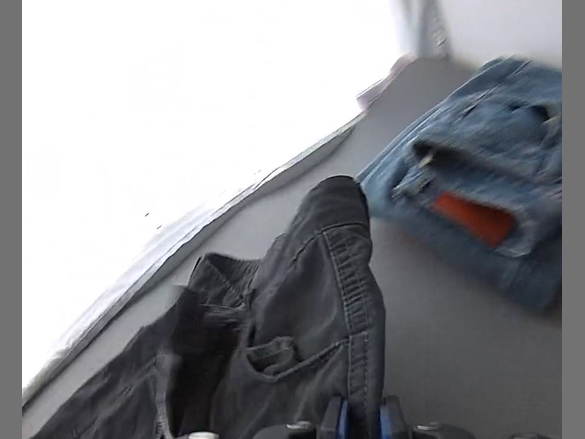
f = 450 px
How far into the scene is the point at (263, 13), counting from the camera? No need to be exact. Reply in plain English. The estimated depth of the point at (263, 13) from the camera is 51 cm.
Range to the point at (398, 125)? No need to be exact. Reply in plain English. The point at (398, 125) appears at a camera distance of 62 cm.
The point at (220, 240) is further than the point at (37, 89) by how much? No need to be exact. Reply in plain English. The depth of the point at (220, 240) minus the depth of the point at (37, 89) comes out to 21 cm.
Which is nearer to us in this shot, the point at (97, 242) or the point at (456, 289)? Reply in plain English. The nearer to the camera, of the point at (97, 242) and the point at (456, 289), is the point at (456, 289).
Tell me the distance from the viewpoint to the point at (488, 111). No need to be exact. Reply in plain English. Relative to the camera, the point at (488, 111) sits at a depth of 41 cm.
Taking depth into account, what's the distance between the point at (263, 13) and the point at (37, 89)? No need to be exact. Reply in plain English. The distance of the point at (263, 13) from the point at (37, 89) is about 27 cm.
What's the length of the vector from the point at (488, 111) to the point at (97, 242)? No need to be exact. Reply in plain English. The direct distance between the point at (488, 111) and the point at (97, 242) works out to 42 cm.
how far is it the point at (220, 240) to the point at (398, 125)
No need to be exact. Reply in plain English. Going straight from the point at (220, 240) to the point at (398, 125) covers 29 cm.
